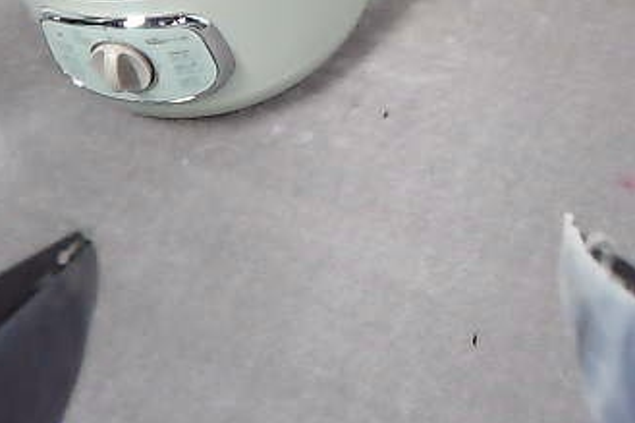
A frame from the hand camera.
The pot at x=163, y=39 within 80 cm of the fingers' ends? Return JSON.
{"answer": true}
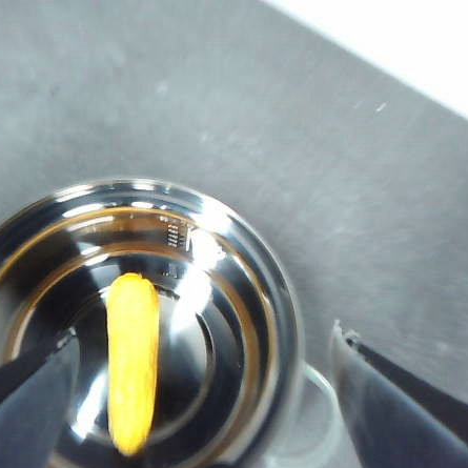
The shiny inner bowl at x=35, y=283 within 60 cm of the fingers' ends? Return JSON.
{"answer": true}
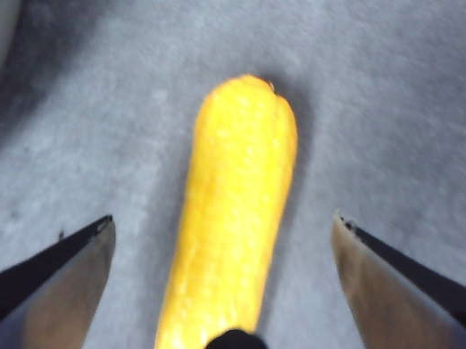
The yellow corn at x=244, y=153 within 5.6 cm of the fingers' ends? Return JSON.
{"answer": true}
